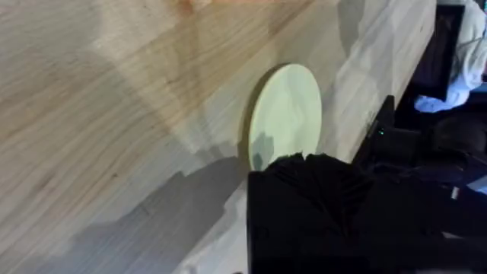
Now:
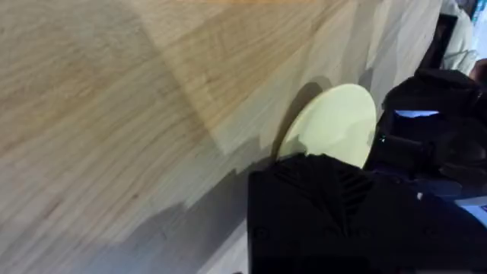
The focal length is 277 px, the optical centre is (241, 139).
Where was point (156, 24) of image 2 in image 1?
[115, 41]
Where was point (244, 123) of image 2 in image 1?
[211, 117]
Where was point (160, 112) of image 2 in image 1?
[127, 108]
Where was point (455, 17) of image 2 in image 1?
[462, 6]
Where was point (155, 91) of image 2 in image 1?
[121, 92]
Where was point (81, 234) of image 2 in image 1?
[71, 202]
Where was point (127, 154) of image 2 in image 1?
[103, 141]
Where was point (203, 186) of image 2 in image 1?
[178, 170]
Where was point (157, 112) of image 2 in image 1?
[125, 108]
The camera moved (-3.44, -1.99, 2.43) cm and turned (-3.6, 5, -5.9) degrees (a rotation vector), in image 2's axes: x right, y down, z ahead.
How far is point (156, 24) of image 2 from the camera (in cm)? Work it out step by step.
Same point in image 1: (115, 41)
Lens distortion: small
With the camera's turn undone = (115, 41) rotated by (3.6, -5, 5.9) degrees = (93, 1)
Parallax in x = 93 - 156 = -63 px
Pixels from centre = 93 - 241 = -148 px
Depth = (focal length * move right - pixels from centre * move ahead) / parallax = (277 * (-3.44) - (-148) * 2.43) / (-63) = (-952.88 - (-359.64)) / (-63) = -593.24 / (-63) = 9.4 cm
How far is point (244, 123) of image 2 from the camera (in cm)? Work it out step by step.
Same point in image 1: (211, 117)
Lens distortion: small
With the camera's turn undone = (211, 117) rotated by (3.6, -5, 5.9) degrees = (189, 95)
Parallax in x = 189 - 244 = -55 px
Pixels from centre = 189 - 241 = -52 px
Depth = (focal length * move right - pixels from centre * move ahead) / parallax = (277 * (-3.44) - (-52) * 2.43) / (-55) = (-952.88 - (-126.36)) / (-55) = -826.52 / (-55) = 15.0 cm
